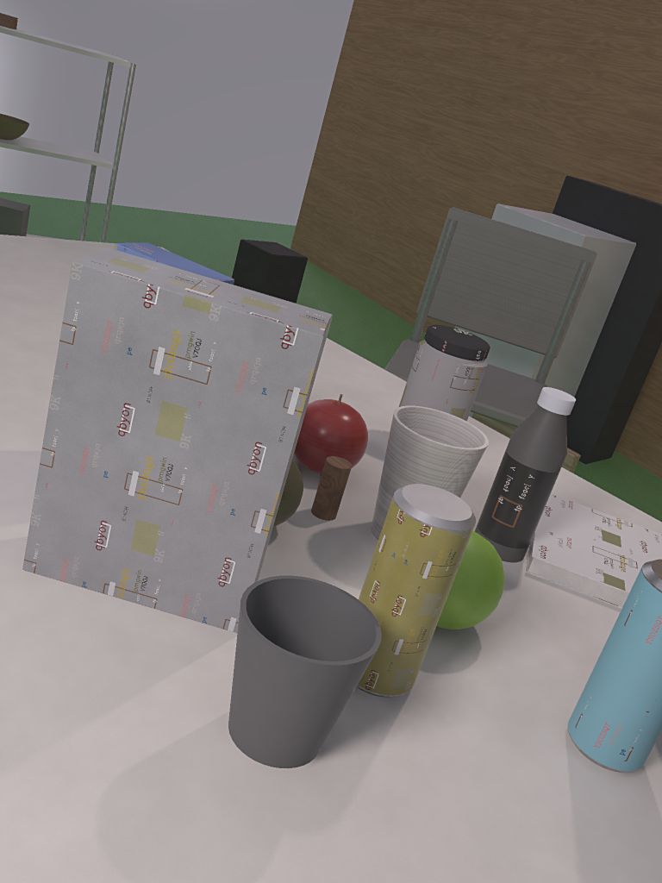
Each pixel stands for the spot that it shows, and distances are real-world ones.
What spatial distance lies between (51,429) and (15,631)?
12.5cm

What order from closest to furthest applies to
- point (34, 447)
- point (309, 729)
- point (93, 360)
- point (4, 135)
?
point (309, 729) < point (93, 360) < point (34, 447) < point (4, 135)

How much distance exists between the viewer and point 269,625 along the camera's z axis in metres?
0.512

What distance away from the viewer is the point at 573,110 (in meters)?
3.874

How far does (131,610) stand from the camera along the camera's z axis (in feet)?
1.889

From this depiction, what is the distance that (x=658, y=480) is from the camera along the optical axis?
3473 mm

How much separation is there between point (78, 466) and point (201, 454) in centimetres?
8.1

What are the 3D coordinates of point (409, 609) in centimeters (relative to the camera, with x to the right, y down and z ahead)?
(4.8, 10.3, 53.4)

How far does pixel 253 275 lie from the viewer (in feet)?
11.494

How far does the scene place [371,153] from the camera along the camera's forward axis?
507.2cm

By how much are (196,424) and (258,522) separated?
74 millimetres

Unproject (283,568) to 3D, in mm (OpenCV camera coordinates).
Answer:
(-37, 99, 676)

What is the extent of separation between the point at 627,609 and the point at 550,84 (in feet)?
12.934

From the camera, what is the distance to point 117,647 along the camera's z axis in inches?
21.21

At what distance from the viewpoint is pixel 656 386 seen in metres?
3.523

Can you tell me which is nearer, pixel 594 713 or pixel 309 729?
pixel 309 729

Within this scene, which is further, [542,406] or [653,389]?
[653,389]
